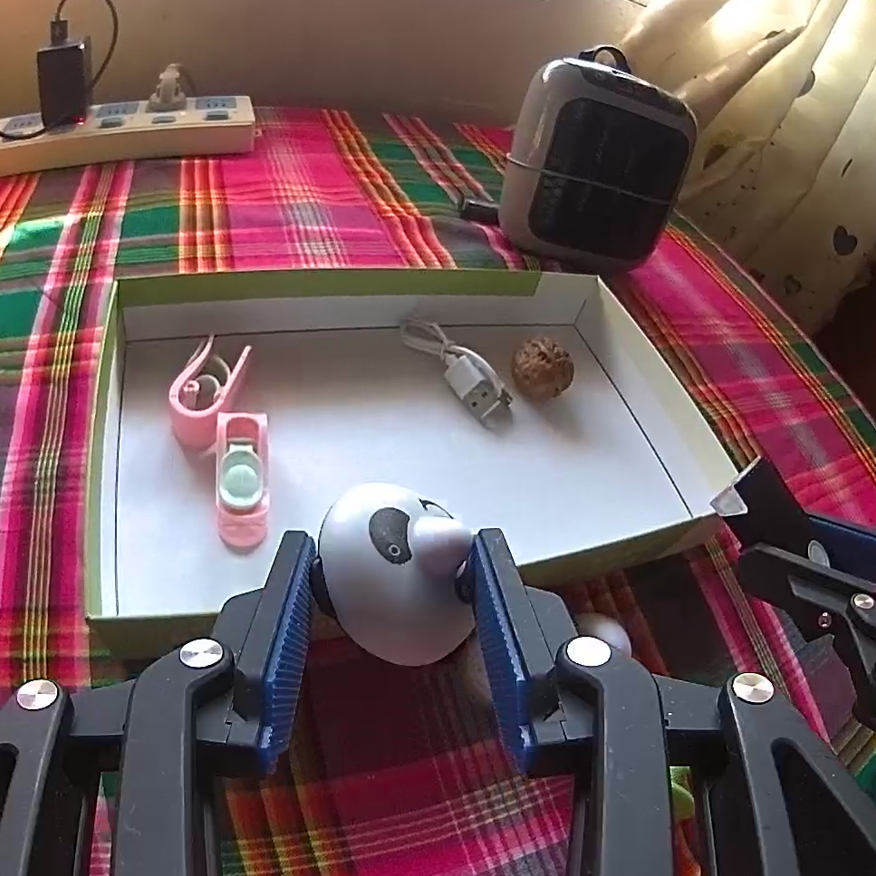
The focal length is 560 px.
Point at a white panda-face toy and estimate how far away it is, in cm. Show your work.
Pixel: (390, 566)
Endpoints: (322, 577), (458, 572)
Span in pixels = √((458 - 322)² + (577 - 572)²) = 136 px
Physical span ≈ 2.8 cm
Distance = focal length × physical span / span in pixels = 560 × 2.8 / 136 = 11.5 cm
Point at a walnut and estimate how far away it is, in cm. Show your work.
Pixel: (542, 368)
Endpoints: (518, 346), (564, 393)
Span in pixels = √((564 - 518)² + (393 - 346)²) = 66 px
Physical span ≈ 3.0 cm
Distance = focal length × physical span / span in pixels = 560 × 3.0 / 66 = 25.5 cm
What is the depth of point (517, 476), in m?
0.223
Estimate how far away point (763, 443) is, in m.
0.275
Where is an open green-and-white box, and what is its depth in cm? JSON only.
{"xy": [101, 476], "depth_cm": 15.9}
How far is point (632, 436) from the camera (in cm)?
25.2
